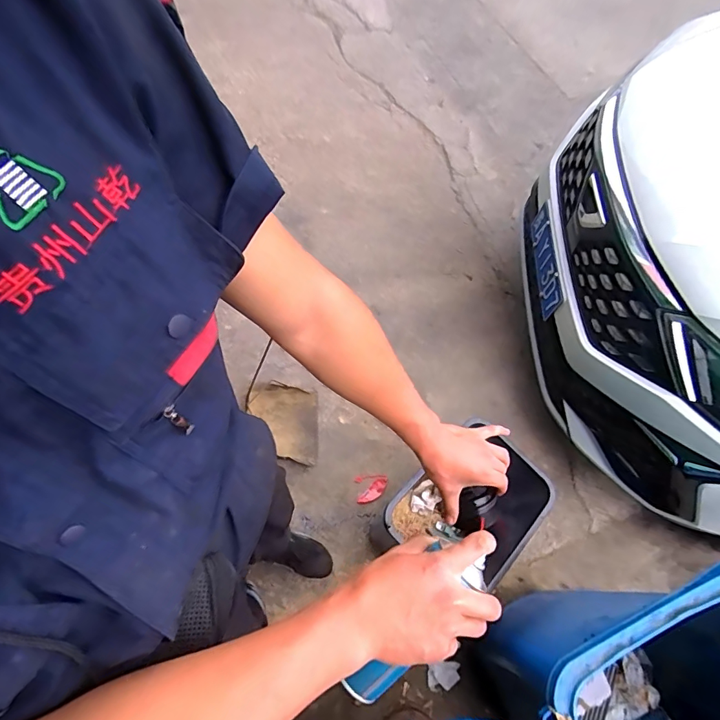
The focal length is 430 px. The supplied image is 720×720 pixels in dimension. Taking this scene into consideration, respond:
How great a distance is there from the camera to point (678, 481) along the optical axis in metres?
1.158

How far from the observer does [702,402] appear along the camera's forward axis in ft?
3.479

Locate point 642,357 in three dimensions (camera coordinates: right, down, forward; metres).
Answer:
(0.754, -0.008, 1.139)

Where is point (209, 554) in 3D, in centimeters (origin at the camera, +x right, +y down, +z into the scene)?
(-13.6, 17.6, 38.5)

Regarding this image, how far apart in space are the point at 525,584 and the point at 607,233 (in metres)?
1.226

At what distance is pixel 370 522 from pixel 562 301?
3.218 ft

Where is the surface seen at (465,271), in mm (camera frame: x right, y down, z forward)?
(515, -433, 2091)

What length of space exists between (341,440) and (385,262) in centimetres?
92.0

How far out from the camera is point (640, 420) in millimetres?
1197

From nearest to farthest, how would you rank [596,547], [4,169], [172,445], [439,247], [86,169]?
[4,169]
[86,169]
[172,445]
[596,547]
[439,247]

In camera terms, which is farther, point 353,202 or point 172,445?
point 353,202

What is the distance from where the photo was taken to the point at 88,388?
0.212m

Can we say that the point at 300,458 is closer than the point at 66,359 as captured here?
No

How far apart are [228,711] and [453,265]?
2020 millimetres

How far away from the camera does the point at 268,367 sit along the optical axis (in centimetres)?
165.7

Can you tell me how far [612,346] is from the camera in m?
1.220

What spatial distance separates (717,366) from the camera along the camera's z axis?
102.2cm

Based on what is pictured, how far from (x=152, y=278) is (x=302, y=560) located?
123.1cm

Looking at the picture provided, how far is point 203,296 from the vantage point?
253mm

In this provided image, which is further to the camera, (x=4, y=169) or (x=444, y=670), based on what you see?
(x=444, y=670)

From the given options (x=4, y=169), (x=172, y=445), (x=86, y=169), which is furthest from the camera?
(x=172, y=445)

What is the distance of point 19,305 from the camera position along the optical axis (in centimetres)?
18.5

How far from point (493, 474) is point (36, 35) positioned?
0.587m
